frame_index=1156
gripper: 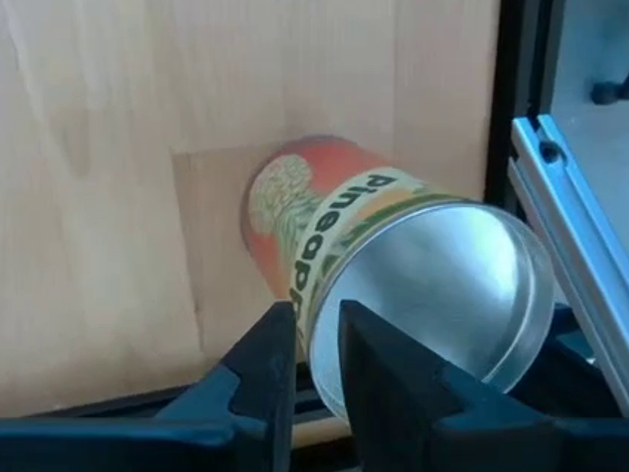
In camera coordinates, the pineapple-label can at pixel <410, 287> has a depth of 132 mm.
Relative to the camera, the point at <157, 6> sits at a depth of 165 mm.
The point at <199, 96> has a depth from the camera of 180 mm.
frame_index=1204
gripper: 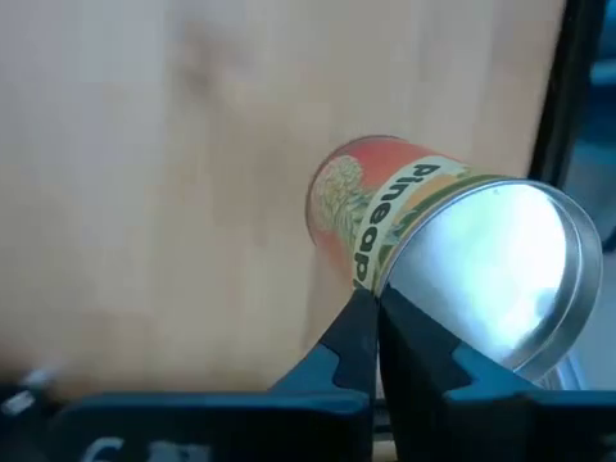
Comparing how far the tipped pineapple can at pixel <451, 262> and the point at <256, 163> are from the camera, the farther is the point at <256, 163>.
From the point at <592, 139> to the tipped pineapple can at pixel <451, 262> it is 245 mm.
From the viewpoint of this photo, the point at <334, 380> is 60 mm away.
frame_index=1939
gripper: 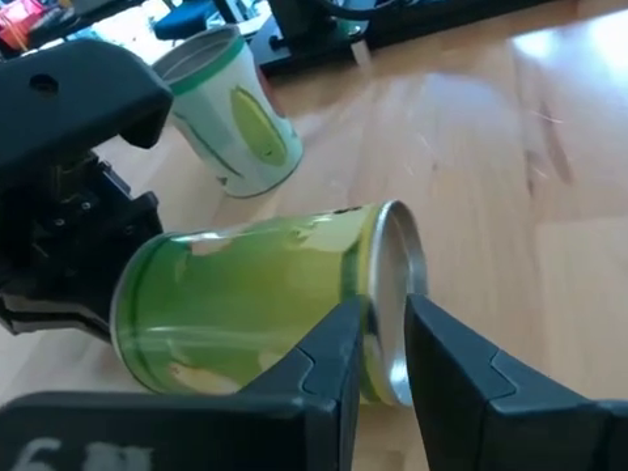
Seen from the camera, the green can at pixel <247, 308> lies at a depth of 122 mm.
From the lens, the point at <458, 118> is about 253 mm away.
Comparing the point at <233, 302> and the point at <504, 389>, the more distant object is the point at <233, 302>.
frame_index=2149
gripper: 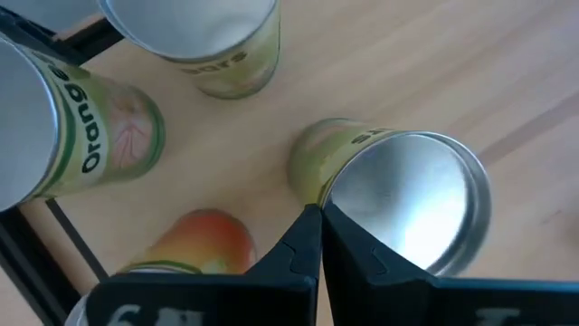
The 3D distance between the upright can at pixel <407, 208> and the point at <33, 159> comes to 146 mm.
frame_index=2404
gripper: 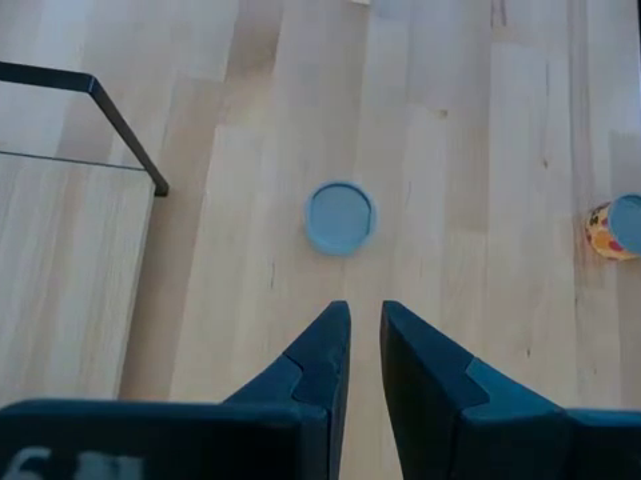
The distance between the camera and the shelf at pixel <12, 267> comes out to 336 mm.
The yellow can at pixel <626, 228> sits 424 mm from the camera.
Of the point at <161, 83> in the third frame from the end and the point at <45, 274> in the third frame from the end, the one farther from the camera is the point at <45, 274> in the third frame from the end.
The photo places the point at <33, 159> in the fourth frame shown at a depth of 106 mm.
